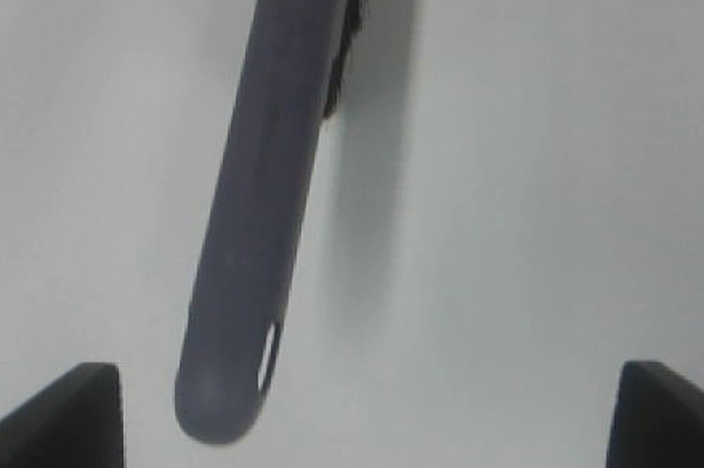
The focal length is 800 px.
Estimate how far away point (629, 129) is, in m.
0.379
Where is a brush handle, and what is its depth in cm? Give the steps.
Pixel: (244, 274)
Opposite edges: (229, 136), (313, 153)
Size in pixels = √((313 - 229)² + (153 - 136)²) = 86 px
True size ≈ 2.7 cm
Distance from the camera = focal length · true size / size in pixels = 800 · 2.7 / 86 = 25.1 cm
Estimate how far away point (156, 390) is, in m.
0.366
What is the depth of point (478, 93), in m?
0.381
